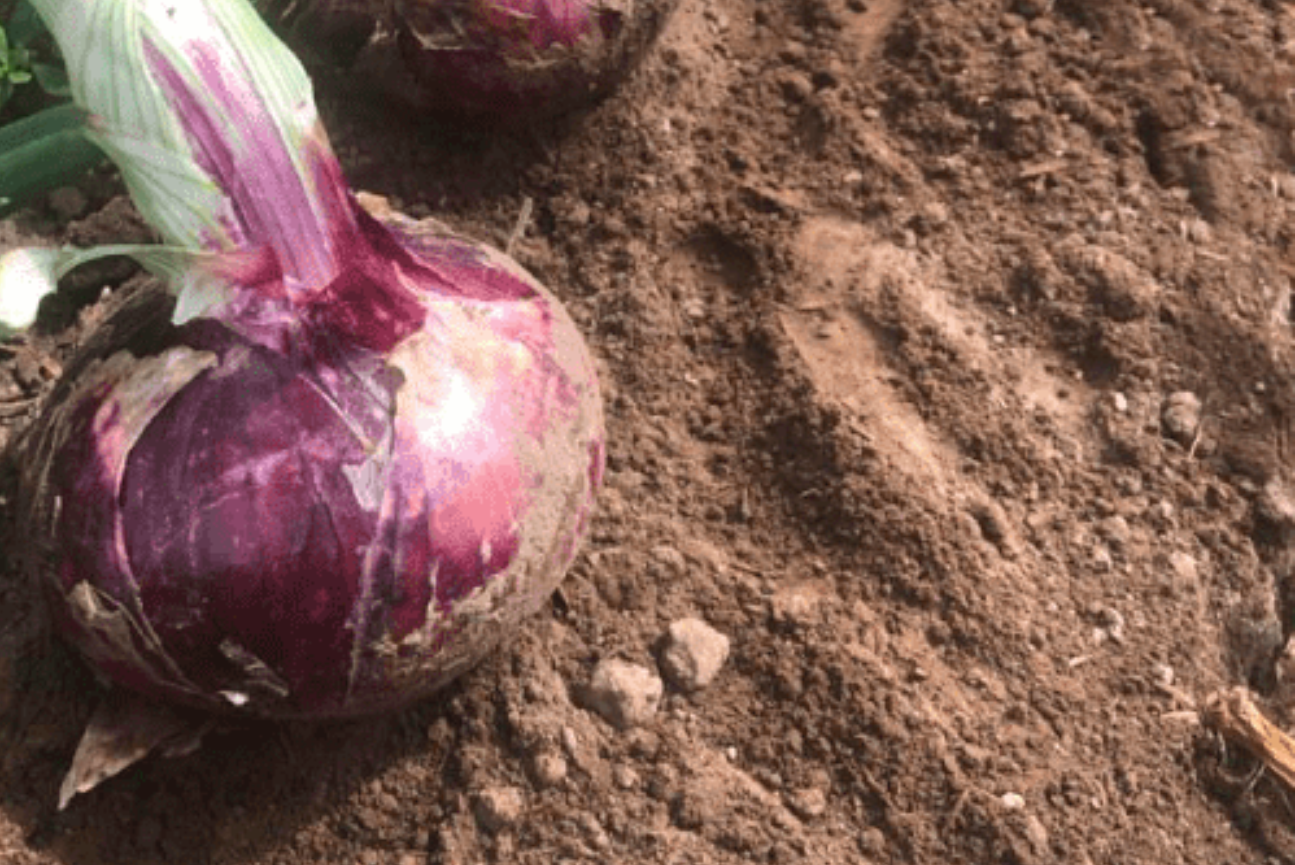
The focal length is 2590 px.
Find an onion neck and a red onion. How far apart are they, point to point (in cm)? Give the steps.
Onion neck: at (136, 14), depth: about 39.8 cm
Red onion: at (317, 484), depth: about 40.0 cm
Gap in the image plane: about 7.8 cm
Depth gap = 40.0 - 39.8 = 0.2 cm
Distance = sqrt(gap in the image plane^2 + depth gap^2) = sqrt(7.8^2 + 0.2^2) = 7.8 cm
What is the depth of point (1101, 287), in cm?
46.9
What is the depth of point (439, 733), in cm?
43.9
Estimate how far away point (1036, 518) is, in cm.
44.7
